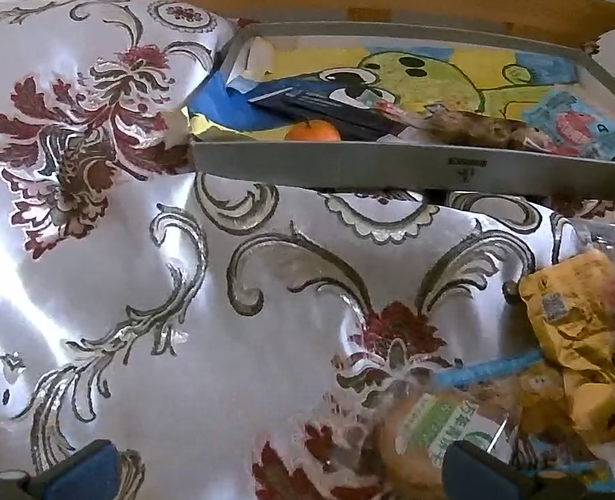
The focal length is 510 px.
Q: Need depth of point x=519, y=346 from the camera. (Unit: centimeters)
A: Relative to the camera, point x=519, y=346 sits at a depth of 25.3 centimeters.
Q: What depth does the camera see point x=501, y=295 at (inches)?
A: Point x=501, y=295 is at a depth of 9.8 inches.
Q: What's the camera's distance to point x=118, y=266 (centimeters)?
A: Seen from the camera, point x=118, y=266 lies at a depth of 25.3 centimeters.
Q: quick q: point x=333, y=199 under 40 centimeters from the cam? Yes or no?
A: yes
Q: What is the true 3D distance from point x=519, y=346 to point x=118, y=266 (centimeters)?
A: The actual distance between point x=519, y=346 and point x=118, y=266 is close to 21.8 centimeters.
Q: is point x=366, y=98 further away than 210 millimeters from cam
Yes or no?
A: yes
